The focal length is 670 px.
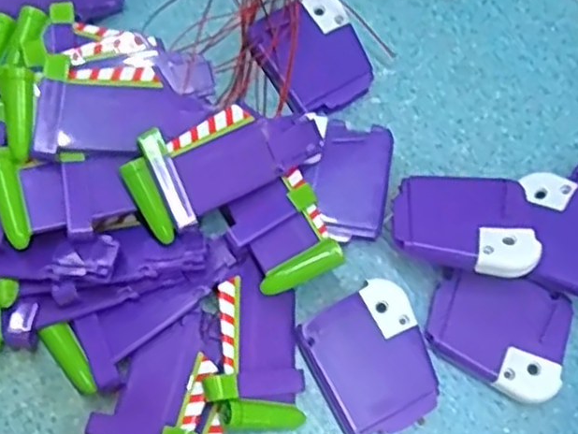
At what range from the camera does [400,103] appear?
13.65 inches

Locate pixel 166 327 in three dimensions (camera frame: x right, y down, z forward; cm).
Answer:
(-5.3, 4.8, 29.3)

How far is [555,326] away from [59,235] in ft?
0.722

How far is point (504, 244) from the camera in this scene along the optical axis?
11.37 inches

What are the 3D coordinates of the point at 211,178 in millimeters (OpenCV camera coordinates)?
(-34, -17, 297)

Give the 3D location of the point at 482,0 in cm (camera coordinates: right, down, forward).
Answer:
(10.6, -11.8, 36.8)

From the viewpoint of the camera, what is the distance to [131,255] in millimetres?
291

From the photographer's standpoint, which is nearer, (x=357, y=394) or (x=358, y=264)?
(x=357, y=394)

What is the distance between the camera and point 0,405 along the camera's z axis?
29.0 centimetres

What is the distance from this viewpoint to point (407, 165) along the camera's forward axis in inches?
13.21

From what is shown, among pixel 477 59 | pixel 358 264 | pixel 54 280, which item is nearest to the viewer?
pixel 54 280

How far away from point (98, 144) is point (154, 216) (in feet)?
0.130

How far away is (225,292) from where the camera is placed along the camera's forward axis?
0.291 metres

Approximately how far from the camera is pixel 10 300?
0.287 m

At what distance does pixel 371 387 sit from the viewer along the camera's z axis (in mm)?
290

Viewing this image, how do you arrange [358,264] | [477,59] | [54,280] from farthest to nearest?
1. [477,59]
2. [358,264]
3. [54,280]

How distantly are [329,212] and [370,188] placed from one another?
0.074 ft

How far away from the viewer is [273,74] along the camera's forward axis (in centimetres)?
33.6

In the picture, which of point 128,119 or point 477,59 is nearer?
point 128,119

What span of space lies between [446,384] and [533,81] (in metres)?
0.167

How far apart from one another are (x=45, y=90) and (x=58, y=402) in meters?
0.134

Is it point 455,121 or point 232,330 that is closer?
point 232,330

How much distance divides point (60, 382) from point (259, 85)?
0.171m
